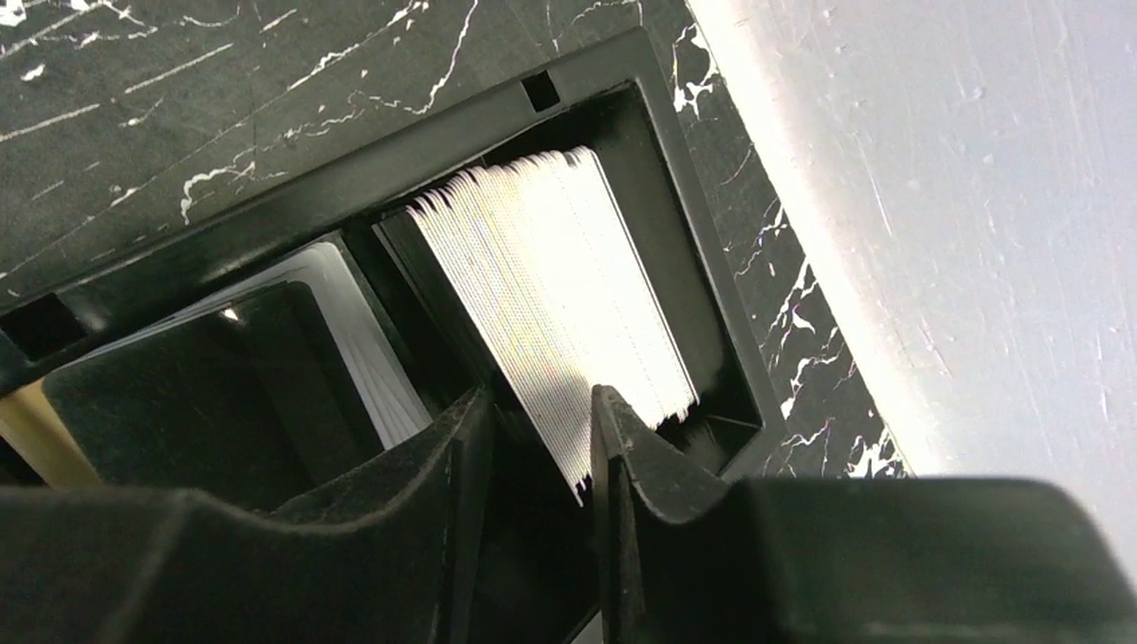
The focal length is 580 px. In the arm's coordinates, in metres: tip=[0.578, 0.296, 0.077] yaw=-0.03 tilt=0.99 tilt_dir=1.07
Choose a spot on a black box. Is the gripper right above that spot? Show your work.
Black box: pixel (404, 176)
Spot straight below the gripper: (451, 377)
Error right in the picture ≈ -0.031 m
Error up in the picture ≈ 0.054 m
Picture right, in the arm's axes = (cos(yaw), sin(yaw)) = (cos(-0.03), sin(-0.03)) = (1.000, -0.030)
Picture up, in the arm's axes = (-sin(yaw), cos(yaw)) = (0.030, 1.000)
Move = error right × picture right + error up × picture up = -0.031 × (1.000, -0.030) + 0.054 × (0.030, 1.000) = (-0.029, 0.055) m
Goal = tip + move = (0.578, 0.296) + (-0.029, 0.055) = (0.549, 0.351) m
Length of the move = √((-0.029)² + 0.055²) = 0.062 m
Lined up (within 0.02 m)? 0.062 ≥ 0.02, so no
